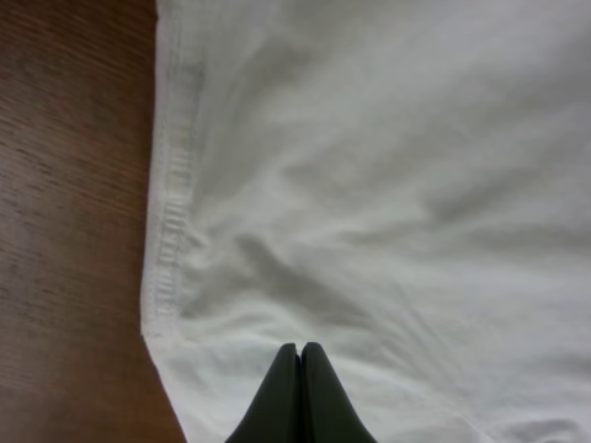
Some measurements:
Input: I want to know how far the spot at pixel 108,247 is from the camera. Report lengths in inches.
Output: 5.6 in.
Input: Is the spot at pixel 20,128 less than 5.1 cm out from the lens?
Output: Nope.
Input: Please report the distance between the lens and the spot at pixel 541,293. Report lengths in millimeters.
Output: Close to 147 mm.
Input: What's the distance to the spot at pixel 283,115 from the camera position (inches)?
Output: Close to 4.7 in.
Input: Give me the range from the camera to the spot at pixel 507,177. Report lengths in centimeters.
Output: The depth is 12.6 cm.
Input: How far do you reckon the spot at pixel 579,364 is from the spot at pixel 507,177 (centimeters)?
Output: It comes to 9.6 cm.
